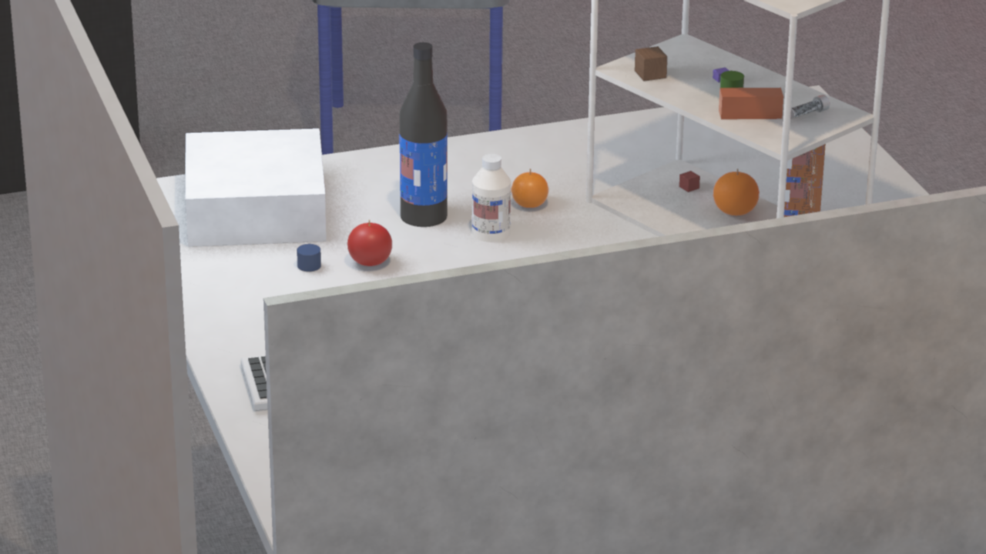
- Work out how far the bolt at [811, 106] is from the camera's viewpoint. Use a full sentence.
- The z-distance from the camera to the bolt at [811, 106] is 4.14 m.
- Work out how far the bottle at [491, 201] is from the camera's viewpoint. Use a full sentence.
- The z-distance from the camera to the bottle at [491, 201] is 4.25 m.
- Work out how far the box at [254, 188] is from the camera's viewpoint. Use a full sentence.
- The z-distance from the camera to the box at [254, 188] is 4.25 m.
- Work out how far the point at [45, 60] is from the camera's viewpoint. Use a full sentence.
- The z-distance from the camera to the point at [45, 60] is 3.96 m.
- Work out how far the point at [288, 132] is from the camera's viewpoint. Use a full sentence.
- The z-distance from the camera to the point at [288, 132] is 4.43 m.
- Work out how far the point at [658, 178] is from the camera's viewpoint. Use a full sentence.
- The z-distance from the camera to the point at [658, 178] is 4.46 m.
